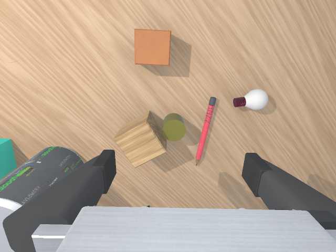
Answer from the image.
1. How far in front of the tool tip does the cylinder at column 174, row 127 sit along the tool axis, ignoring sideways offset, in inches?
3.8 in
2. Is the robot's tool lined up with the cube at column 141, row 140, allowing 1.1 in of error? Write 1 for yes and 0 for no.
0
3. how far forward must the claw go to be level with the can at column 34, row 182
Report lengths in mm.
46 mm
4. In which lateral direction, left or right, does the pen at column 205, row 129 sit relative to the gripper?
Right
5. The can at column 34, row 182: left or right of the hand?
Left
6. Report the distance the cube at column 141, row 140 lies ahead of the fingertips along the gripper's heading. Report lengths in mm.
78 mm
